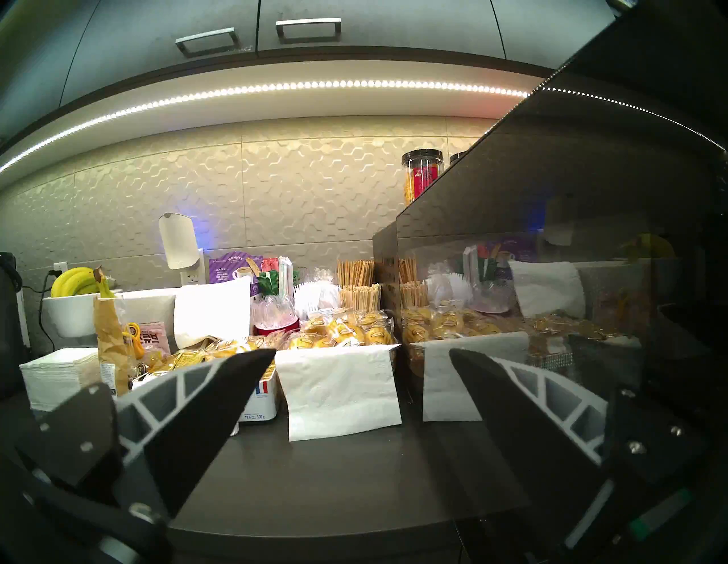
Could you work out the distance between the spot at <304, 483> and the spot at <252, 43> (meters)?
0.663
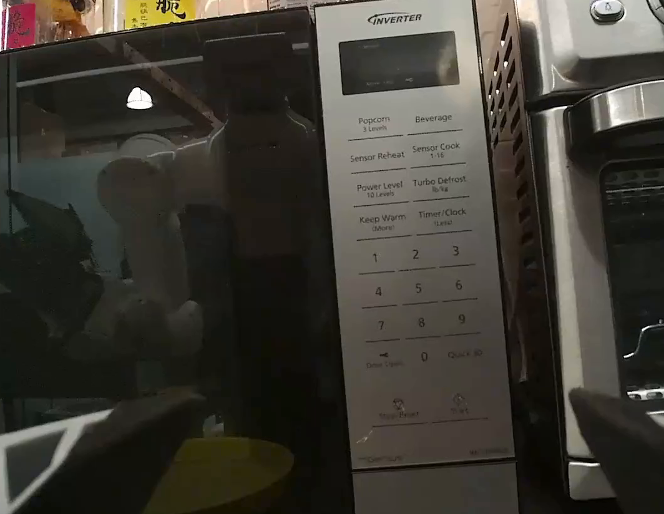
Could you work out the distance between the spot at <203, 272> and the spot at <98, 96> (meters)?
0.112
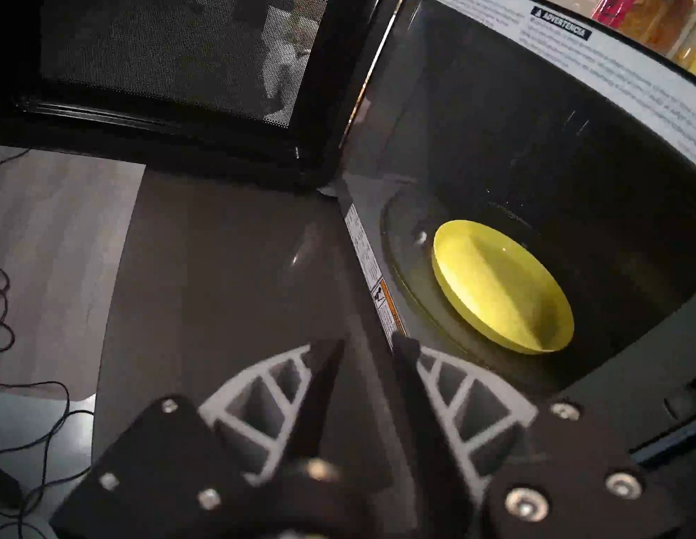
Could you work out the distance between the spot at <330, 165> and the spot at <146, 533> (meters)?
0.430
